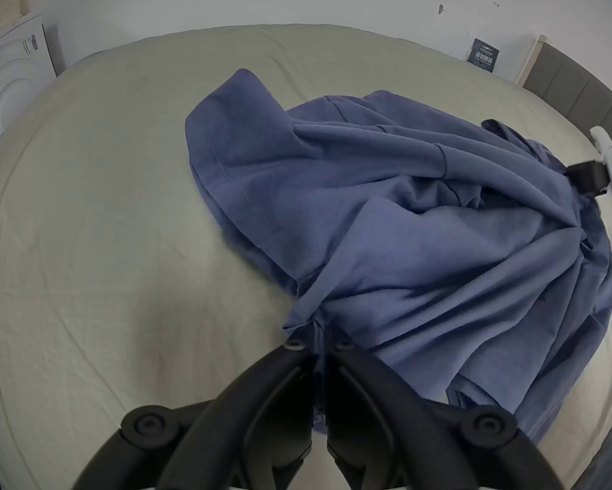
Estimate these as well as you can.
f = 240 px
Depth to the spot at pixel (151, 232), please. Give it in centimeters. 12.8 cm.
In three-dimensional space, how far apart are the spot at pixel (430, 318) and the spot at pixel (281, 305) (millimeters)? 80 mm.
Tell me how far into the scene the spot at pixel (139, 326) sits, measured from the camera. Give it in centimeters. 10.2 cm.
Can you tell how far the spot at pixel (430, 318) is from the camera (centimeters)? 11.1 cm.
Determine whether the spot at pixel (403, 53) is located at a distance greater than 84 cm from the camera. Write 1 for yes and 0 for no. 0
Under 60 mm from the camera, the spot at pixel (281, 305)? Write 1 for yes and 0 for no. 0
